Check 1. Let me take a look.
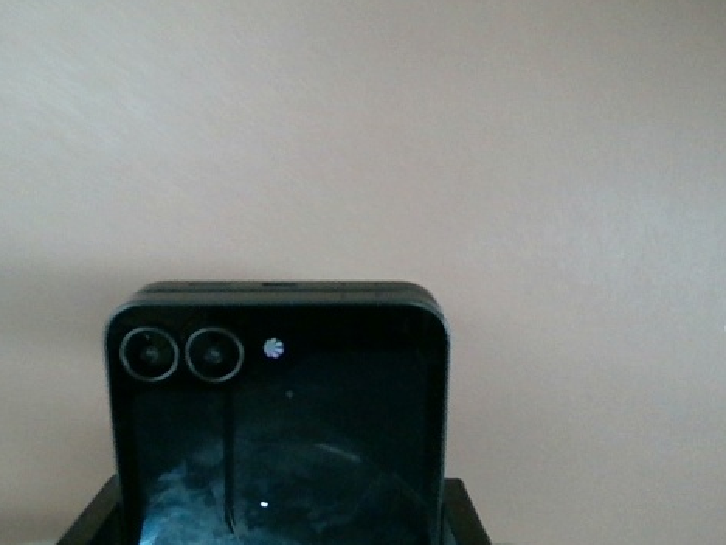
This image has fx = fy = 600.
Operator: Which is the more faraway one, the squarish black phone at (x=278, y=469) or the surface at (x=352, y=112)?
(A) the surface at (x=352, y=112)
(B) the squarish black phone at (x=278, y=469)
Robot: A
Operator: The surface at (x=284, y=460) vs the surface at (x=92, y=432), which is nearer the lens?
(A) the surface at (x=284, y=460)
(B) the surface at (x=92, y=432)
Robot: A
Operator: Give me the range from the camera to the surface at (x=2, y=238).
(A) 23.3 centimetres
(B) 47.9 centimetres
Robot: A
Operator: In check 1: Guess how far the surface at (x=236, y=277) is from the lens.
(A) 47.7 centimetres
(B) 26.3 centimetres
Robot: B
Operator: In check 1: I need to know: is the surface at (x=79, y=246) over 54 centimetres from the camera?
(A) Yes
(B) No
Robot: B
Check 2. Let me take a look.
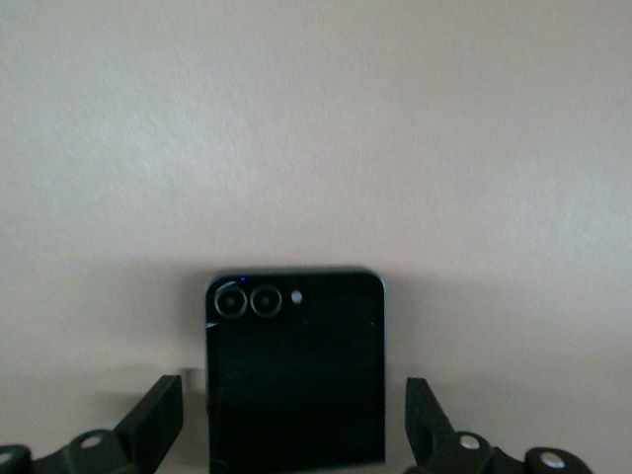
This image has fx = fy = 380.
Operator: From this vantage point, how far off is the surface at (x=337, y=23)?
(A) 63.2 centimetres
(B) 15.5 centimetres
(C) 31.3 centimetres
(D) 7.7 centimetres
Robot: B
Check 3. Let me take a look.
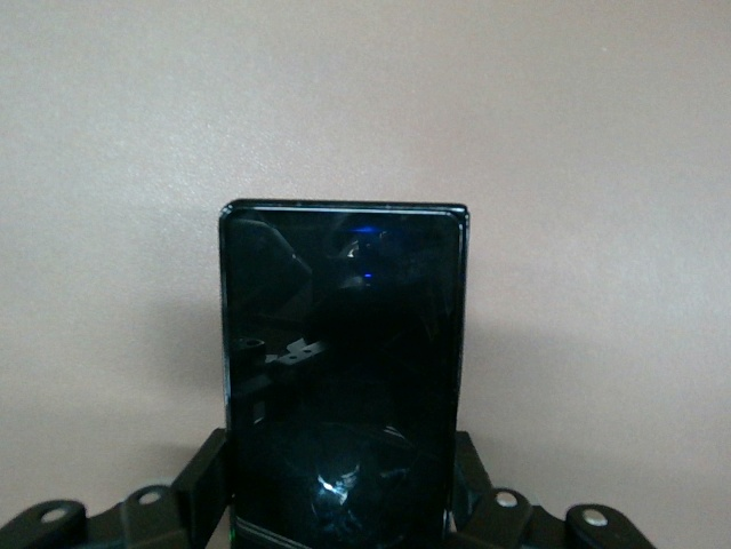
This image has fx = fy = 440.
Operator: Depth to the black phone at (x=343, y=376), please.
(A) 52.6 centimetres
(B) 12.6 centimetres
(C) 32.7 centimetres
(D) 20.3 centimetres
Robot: B
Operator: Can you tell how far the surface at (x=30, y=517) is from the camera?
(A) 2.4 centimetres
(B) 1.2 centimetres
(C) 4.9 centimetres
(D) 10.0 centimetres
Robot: D
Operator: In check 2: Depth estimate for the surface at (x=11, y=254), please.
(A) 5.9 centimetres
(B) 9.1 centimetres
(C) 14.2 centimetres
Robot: C
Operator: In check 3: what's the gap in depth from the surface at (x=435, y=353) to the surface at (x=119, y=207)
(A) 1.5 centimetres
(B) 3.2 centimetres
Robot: B
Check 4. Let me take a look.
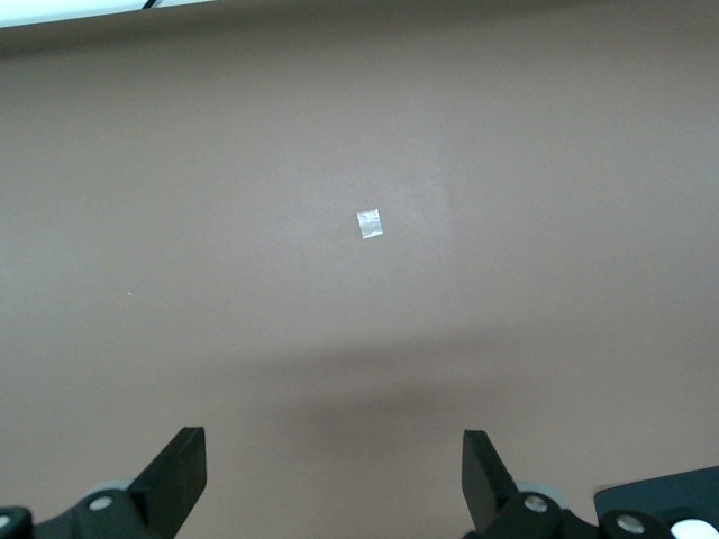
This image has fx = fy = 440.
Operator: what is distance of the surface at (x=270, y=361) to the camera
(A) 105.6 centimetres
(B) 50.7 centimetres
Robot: B
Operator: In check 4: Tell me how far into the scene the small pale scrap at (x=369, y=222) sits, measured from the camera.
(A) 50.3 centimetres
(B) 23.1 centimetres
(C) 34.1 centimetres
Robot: A
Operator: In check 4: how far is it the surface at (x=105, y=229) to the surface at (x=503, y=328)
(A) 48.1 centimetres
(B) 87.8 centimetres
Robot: A
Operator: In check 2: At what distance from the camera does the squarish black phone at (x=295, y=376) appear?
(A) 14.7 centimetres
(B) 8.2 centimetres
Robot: A
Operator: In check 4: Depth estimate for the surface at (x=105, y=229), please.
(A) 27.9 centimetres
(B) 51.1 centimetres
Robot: B
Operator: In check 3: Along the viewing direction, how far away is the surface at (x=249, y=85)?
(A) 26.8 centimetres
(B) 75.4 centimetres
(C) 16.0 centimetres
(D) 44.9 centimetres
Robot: C
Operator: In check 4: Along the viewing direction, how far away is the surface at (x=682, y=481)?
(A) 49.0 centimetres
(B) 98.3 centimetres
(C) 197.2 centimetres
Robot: A
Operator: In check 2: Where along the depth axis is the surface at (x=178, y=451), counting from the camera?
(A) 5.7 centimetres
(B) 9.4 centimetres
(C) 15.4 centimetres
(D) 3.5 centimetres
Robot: C
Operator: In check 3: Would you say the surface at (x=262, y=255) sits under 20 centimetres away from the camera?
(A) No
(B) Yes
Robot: B
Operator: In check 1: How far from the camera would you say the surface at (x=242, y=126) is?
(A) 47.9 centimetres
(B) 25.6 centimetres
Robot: B
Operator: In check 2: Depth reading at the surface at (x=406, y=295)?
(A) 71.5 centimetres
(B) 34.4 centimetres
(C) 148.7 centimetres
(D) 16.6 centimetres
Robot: D
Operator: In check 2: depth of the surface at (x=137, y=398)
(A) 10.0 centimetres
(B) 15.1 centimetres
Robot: B
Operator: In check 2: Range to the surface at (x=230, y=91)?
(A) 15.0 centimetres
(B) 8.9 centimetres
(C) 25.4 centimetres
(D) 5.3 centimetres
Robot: A
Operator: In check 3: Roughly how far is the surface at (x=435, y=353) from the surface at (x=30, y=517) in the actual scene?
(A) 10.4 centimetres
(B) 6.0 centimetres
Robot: A
